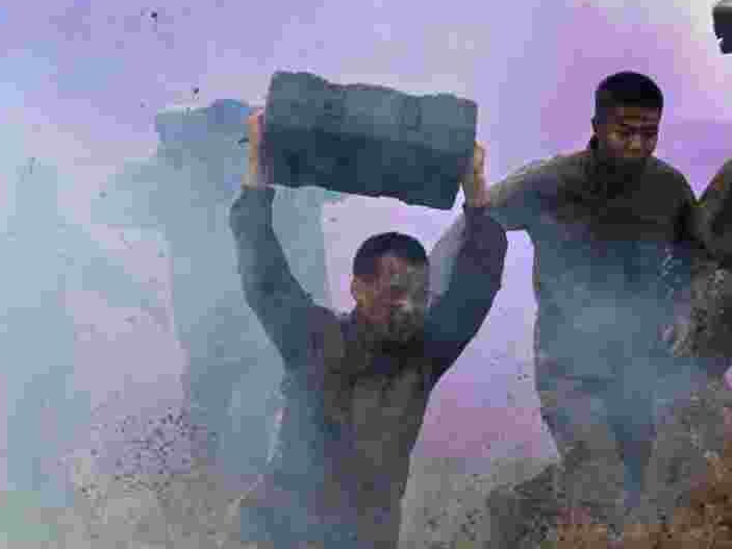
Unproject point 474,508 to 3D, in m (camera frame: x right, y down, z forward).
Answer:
(0.55, 1.20, 16.66)

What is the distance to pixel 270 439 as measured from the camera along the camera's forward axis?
2152cm

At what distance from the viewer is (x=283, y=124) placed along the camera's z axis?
12.9 meters

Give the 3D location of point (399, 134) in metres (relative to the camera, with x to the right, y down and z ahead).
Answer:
(0.13, -0.55, 12.89)

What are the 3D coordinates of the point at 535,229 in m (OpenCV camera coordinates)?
(0.76, -0.20, 14.53)

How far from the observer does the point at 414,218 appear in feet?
95.4

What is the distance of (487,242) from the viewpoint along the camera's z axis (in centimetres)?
1371

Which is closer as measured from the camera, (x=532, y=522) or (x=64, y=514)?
(x=532, y=522)

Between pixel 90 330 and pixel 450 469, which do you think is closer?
pixel 450 469

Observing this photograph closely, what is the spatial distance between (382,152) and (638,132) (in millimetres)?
1358

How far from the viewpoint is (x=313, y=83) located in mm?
12864

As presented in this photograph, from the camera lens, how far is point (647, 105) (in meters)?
13.8

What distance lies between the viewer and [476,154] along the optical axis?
13434 mm

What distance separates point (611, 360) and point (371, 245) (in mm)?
1416

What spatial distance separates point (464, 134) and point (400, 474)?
1.65 meters

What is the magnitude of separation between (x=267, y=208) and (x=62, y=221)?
10680 millimetres

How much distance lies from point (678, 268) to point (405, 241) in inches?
62.2

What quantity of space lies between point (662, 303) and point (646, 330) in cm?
14

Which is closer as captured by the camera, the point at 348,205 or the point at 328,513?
the point at 328,513

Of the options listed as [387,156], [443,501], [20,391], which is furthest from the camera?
[20,391]

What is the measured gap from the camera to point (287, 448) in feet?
45.2

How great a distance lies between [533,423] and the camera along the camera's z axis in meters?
21.3

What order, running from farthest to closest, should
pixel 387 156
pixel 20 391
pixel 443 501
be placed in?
1. pixel 20 391
2. pixel 443 501
3. pixel 387 156
